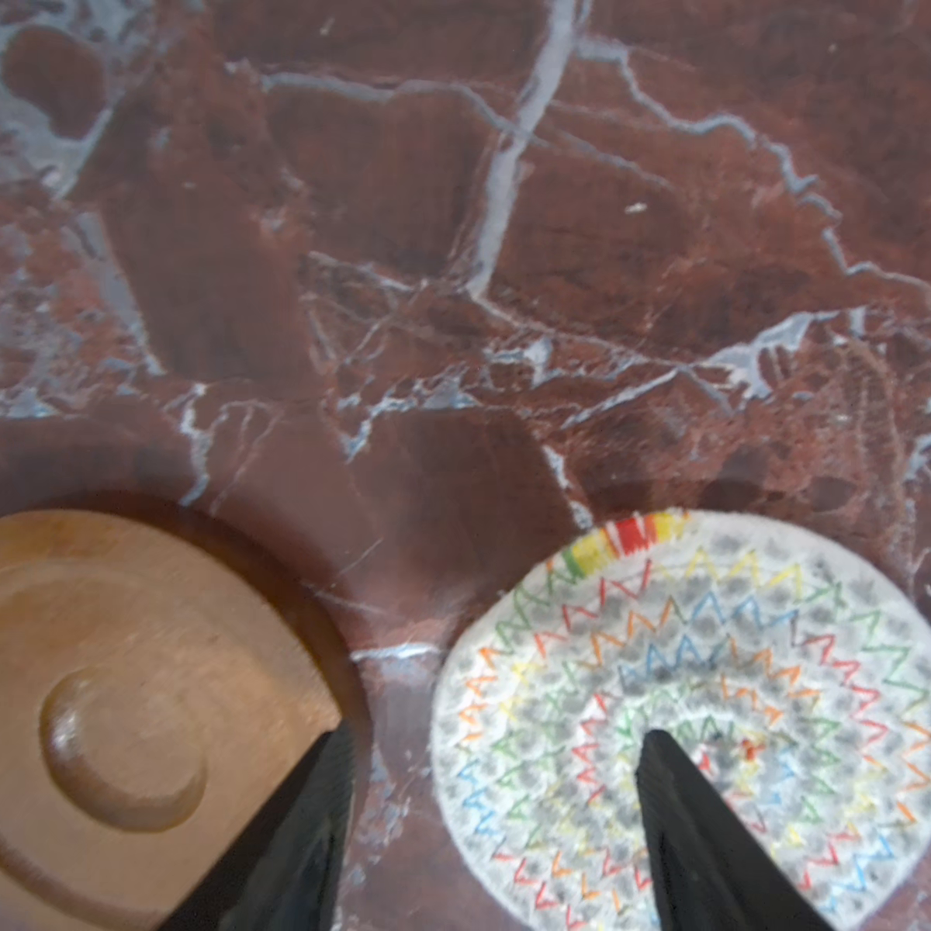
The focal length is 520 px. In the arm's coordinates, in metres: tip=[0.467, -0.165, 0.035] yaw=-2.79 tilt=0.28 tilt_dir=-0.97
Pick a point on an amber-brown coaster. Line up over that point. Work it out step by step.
Amber-brown coaster: at (105, 696)
Spot straight below the gripper: (495, 705)
Offset right in the picture ≈ -0.087 m
Offset up in the picture ≈ -0.003 m
Picture right, in the arm's axes = (cos(yaw), sin(yaw)) = (cos(-2.79), sin(-2.79)) = (-0.939, -0.344)
Picture up, in the arm's axes = (-sin(yaw), cos(yaw)) = (0.344, -0.939)
Move = offset right × picture right + offset up × picture up = -0.087 × (-0.939, -0.344) + (-0.003) × (0.344, -0.939) = (0.081, 0.033) m
Goal = tip + move = (0.467, -0.165) + (0.081, 0.033) = (0.548, -0.132) m
Length of the move = √(0.081² + 0.033²) = 0.087 m
Lined up before moving (within 0.02 m)? 0.087 ≥ 0.02, so no
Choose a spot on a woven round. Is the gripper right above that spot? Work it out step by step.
Woven round: at (716, 628)
Spot straight below the gripper: (495, 705)
Offset right in the picture ≈ 0.044 m
Offset up in the picture ≈ 0.018 m
Picture right, in the arm's axes = (cos(yaw), sin(yaw)) = (cos(-2.79), sin(-2.79)) = (-0.939, -0.344)
Picture up, in the arm's axes = (-sin(yaw), cos(yaw)) = (0.344, -0.939)
Move = offset right × picture right + offset up × picture up = 0.044 × (-0.939, -0.344) + 0.018 × (0.344, -0.939) = (-0.035, -0.032) m
Goal = tip + move = (0.467, -0.165) + (-0.035, -0.032) = (0.432, -0.197) m
Length of the move = √((-0.035)² + (-0.032)²) = 0.047 m
Lined up (within 0.02 m)? 0.047 ≥ 0.02, so no
